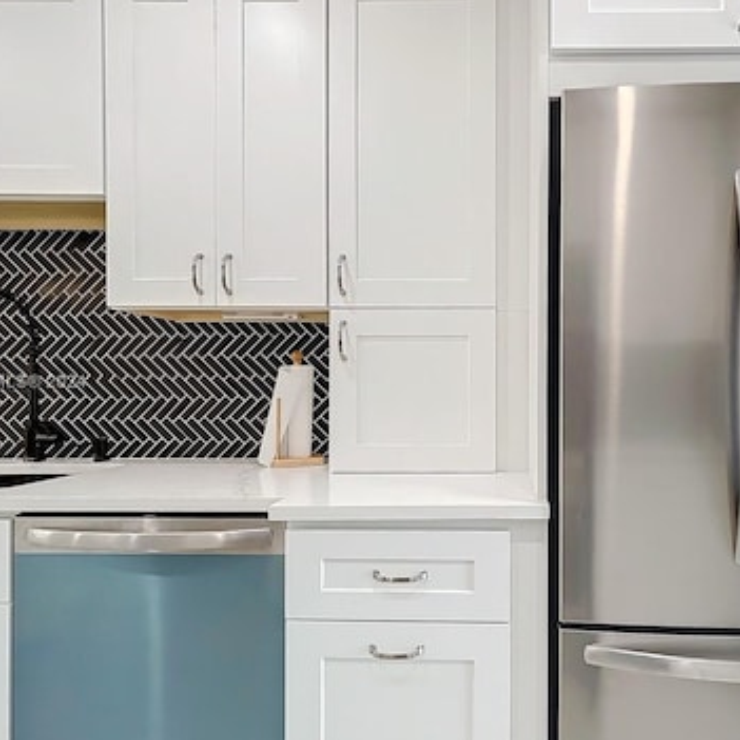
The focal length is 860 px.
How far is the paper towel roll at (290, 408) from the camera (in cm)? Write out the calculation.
Edge pixels: (297, 351), (293, 461)
Real size ≈ 31.9 cm
Apparent size = √((297 − 293)² + (461 − 351)²) = 110 px
Depth = focal length × real size ÷ apparent size = 860 × 31.9 ÷ 110 = 249.4 cm
